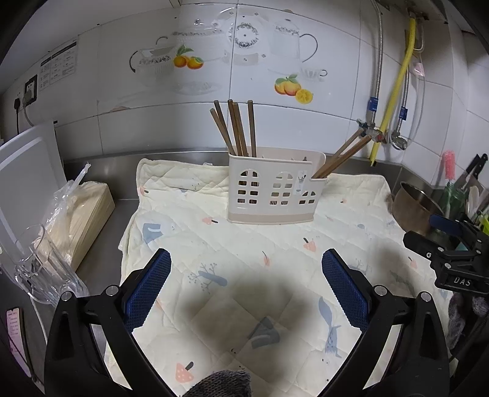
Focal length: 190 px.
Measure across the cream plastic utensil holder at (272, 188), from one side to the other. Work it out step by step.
Actual span ≈ 15.4 cm
Edge pixels: (276, 223), (278, 148)
Apparent span = √((278 - 276)² + (223 - 148)²) = 75 px
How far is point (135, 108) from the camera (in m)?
0.34
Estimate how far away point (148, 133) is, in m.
0.38
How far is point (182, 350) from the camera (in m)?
0.16
